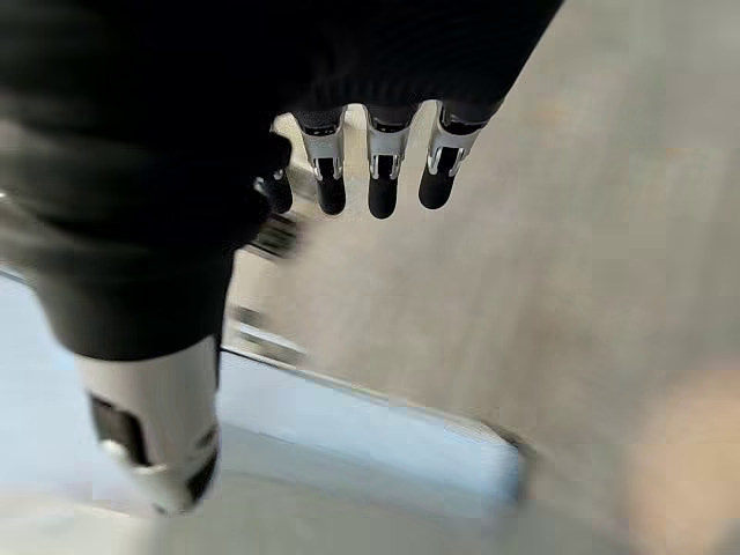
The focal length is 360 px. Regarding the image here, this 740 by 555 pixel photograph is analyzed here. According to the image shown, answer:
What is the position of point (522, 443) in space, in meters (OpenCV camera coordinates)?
(0.432, 0.376, 0.926)

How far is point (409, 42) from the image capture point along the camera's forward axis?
0.204 feet

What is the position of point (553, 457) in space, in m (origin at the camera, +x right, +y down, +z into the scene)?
(0.472, 0.379, 0.855)

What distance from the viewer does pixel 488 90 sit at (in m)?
0.08

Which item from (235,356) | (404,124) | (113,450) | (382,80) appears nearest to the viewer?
(382,80)

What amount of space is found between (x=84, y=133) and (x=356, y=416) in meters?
0.77

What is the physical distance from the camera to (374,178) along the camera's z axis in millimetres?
171

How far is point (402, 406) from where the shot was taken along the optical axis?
802 millimetres

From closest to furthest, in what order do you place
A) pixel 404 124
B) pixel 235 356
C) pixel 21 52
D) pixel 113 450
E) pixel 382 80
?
pixel 21 52, pixel 382 80, pixel 113 450, pixel 404 124, pixel 235 356

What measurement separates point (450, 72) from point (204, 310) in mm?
66

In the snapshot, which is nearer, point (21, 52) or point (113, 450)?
point (21, 52)

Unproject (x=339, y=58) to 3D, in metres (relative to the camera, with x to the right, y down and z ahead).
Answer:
(-0.002, -0.038, 0.059)

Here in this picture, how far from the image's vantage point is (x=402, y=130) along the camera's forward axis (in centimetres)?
14.0

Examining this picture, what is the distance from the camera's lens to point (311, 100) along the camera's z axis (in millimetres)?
67

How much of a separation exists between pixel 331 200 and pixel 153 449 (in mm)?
122

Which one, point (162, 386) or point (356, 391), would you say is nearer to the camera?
point (162, 386)

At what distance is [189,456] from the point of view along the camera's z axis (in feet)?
0.32

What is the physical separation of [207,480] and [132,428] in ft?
0.11

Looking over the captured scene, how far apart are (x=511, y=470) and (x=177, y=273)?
98.7cm

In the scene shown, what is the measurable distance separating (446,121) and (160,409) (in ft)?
0.41

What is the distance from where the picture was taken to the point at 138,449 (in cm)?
9.1

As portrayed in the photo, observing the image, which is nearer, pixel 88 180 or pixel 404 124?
pixel 88 180

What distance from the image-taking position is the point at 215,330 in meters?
0.08
